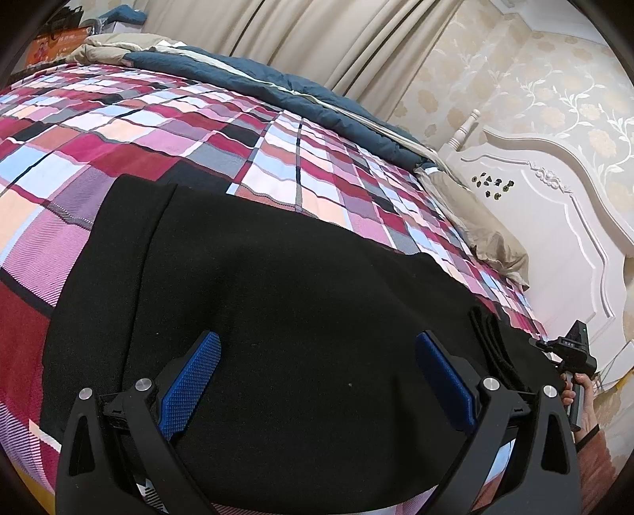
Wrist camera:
The black pants at (277, 317) closer than the bright plaid bedspread at (158, 131)?
Options: Yes | No
-> Yes
In this picture, how far from the camera is the spot at pixel (497, 115)?
Options: 197.5 cm | 401.7 cm | 817.2 cm | 97.1 cm
-> 97.1 cm
Quick one: depth of the spot at pixel (271, 180)?
Options: 26.0 cm | 15.5 cm | 43.6 cm
-> 26.0 cm
Checking: how far is the bright plaid bedspread at (158, 131) from the spot at pixel (312, 456)?
Options: 33.5 cm | 16.1 cm
-> 33.5 cm
Say which is more distant from the camera: the spot at pixel (306, 344) or the spot at pixel (349, 281).
Options: the spot at pixel (306, 344) | the spot at pixel (349, 281)
-> the spot at pixel (349, 281)
Am I right that the spot at pixel (188, 236) is closer to the camera than the spot at pixel (486, 241), or not?
Options: No | Yes
-> Yes
I want to know how far the spot at pixel (312, 456) is from the camera.
Options: 7.9 cm | 4.3 cm
-> 7.9 cm
How far is the spot at pixel (349, 281) from the black pants at (277, 317)?
Options: 21.1 cm | 10.9 cm | 40.5 cm | 5.7 cm
-> 5.7 cm
